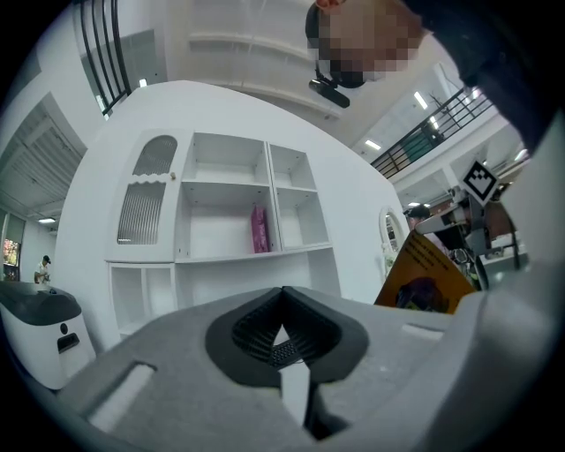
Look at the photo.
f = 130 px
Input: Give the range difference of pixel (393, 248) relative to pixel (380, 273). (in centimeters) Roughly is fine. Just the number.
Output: 18
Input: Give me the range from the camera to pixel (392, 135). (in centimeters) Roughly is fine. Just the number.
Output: 343
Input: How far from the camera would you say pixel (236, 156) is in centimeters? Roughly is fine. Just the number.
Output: 77
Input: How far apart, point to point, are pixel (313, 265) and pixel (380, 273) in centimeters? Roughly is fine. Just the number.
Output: 83
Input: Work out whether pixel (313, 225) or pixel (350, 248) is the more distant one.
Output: pixel (350, 248)
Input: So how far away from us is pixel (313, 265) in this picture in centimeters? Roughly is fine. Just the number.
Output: 82
